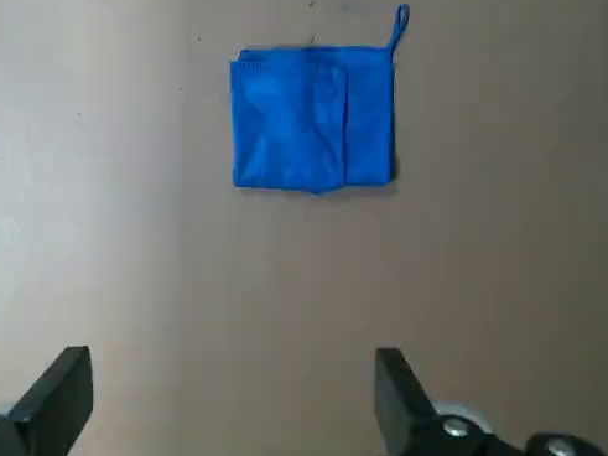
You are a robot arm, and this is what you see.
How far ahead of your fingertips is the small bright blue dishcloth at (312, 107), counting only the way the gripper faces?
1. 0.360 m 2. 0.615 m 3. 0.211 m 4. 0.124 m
1. 0.360 m
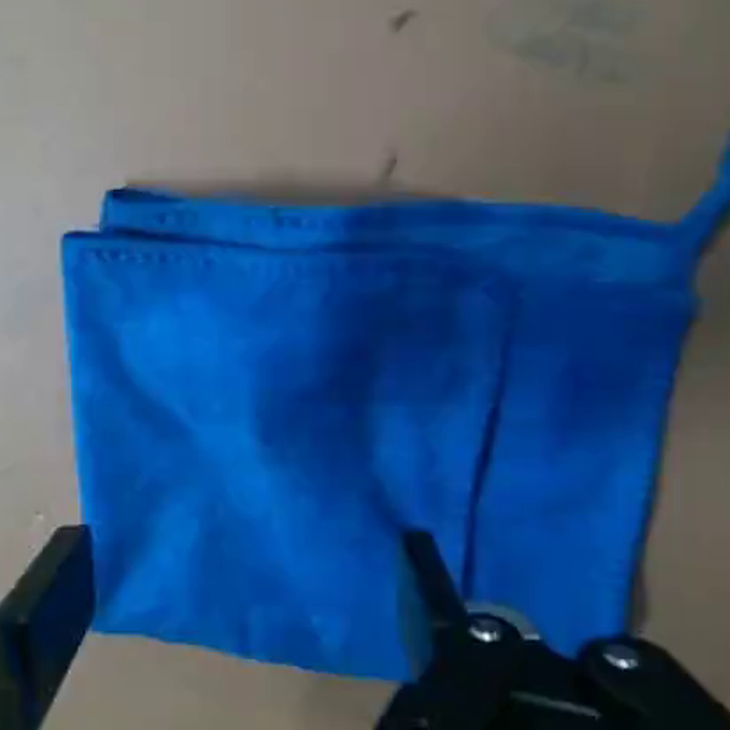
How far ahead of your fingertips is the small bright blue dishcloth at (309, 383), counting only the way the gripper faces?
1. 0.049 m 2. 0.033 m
2. 0.033 m
